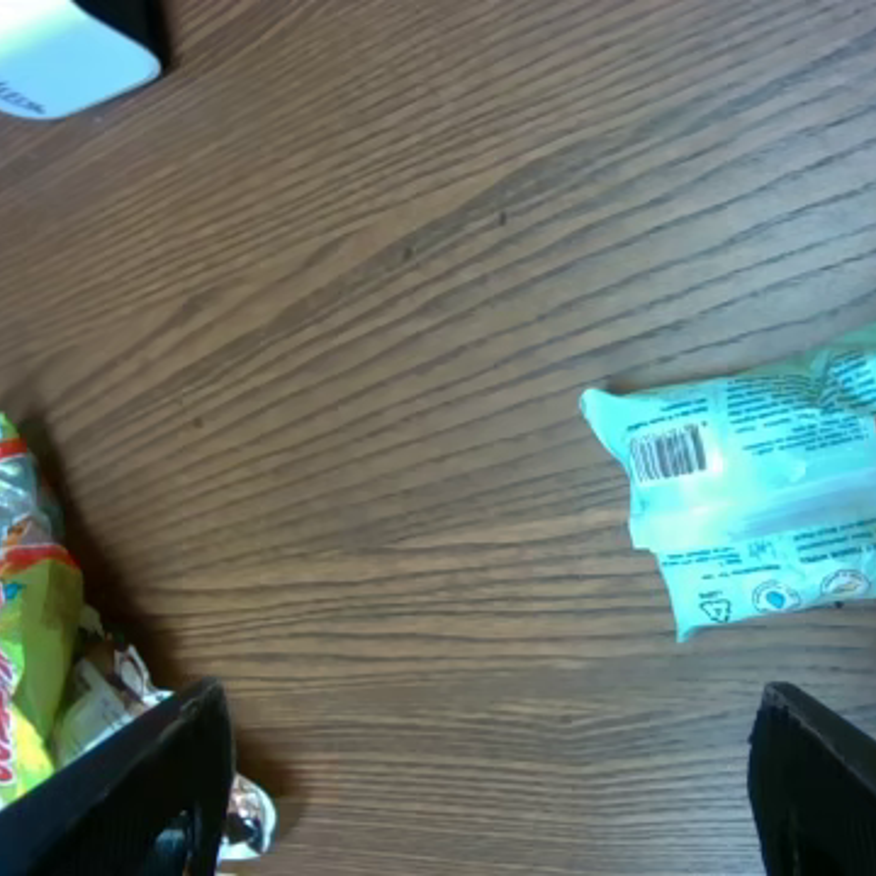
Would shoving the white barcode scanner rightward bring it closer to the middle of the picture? Yes.
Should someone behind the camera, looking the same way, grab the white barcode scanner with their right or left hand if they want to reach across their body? Right.
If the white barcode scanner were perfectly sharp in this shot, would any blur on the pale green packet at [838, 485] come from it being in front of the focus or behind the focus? In front of the focus.
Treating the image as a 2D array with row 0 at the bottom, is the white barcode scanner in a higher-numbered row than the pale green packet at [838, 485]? Yes.
